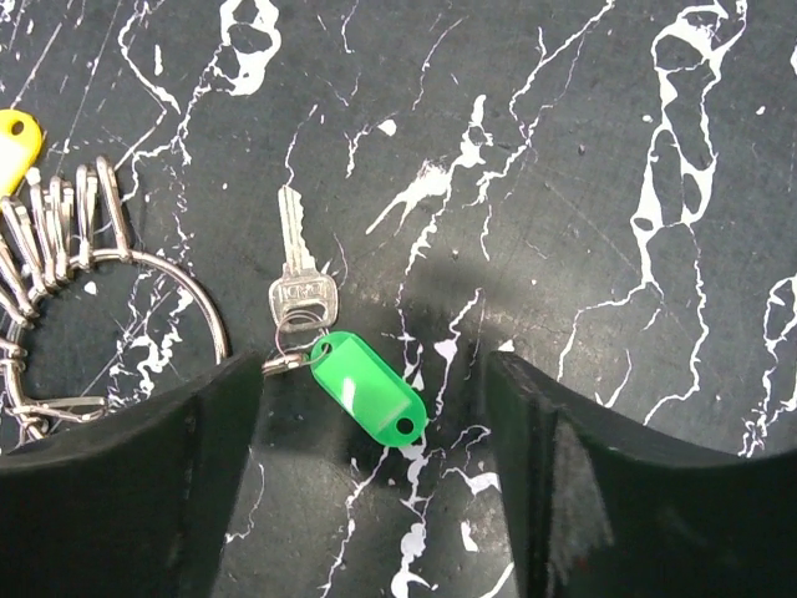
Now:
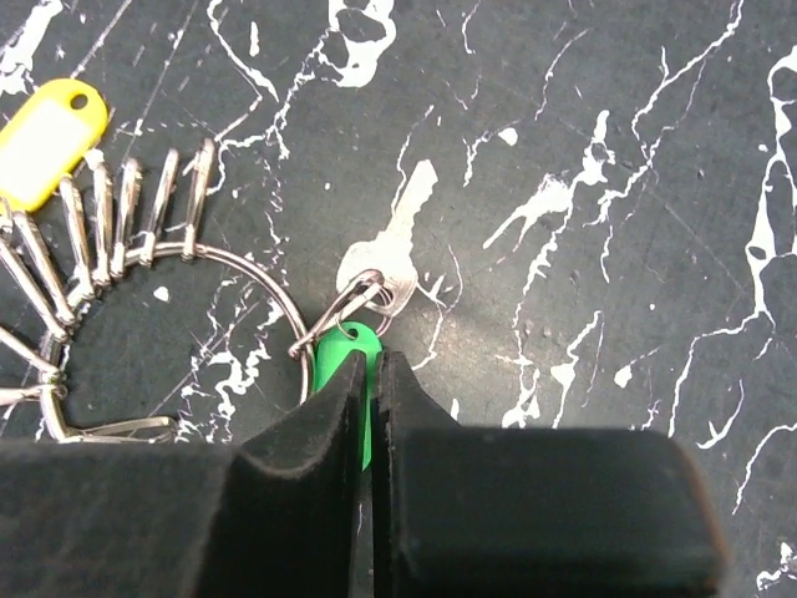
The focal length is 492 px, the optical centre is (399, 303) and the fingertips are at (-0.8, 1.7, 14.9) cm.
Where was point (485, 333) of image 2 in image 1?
[369, 312]
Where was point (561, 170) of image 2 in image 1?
[439, 155]
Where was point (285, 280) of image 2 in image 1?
[191, 272]
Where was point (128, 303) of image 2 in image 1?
[64, 297]
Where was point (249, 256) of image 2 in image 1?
[160, 252]
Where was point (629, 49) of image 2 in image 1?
[505, 32]
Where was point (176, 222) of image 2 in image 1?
[101, 226]
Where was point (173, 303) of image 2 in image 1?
[100, 295]
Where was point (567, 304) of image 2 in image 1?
[448, 283]
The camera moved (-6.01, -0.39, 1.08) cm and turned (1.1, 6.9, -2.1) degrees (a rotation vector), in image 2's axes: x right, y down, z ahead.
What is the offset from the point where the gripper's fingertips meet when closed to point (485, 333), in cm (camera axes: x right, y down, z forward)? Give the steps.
Match in image 1: (369, 312)
Lens distortion: small
Without the rotation = (369, 312) rotated by (-1.1, -6.9, 2.1) degrees = (308, 319)
Shift in x = 308 - 485 = -177 px
Pixels from centre = 308 - 399 = -91 px
Depth = (focal length * move right - pixels from centre * move ahead) / shift = (492 * (-6.01) - (-91) * 1.08) / (-177) = (-2956.92 - (-98.28)) / (-177) = -2858.64 / (-177) = 16.2 cm
Right of the camera = (x - centre x) * depth / focal length = (485 - 399) * 16.2 / 492 = 2.8 cm
Down from the camera = (y - centre y) * depth / focal length = (333 - 303) * 16.2 / 492 = 1.0 cm
Offset = (right, down, depth) - fingertips = (2.8, 1.0, 16.2) - (-0.8, 1.7, 14.9) = (3.6, -0.7, 1.3) cm
Between the fingers? maybe
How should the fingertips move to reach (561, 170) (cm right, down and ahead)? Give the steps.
Match in image 1: (439, 155)
Lens distortion: small
Without the rotation = (439, 155) rotated by (-1.1, -6.9, 2.1) degrees = (385, 166)
Shift in x = 385 - 561 = -176 px
Pixels from centre = 385 - 399 = -14 px
Depth = (focal length * move right - pixels from centre * move ahead) / shift = (492 * (-6.01) - (-14) * 1.08) / (-176) = (-2956.92 - (-15.12)) / (-176) = -2941.8 / (-176) = 16.7 cm
Right of the camera = (x - centre x) * depth / focal length = (561 - 399) * 16.7 / 492 = 5.5 cm
Down from the camera = (y - centre y) * depth / focal length = (170 - 303) * 16.7 / 492 = -4.5 cm
Offset = (right, down, depth) - fingertips = (5.5, -4.5, 16.7) - (-0.8, 1.7, 14.9) = (6.3, -6.2, 1.8) cm
Between the fingers? no
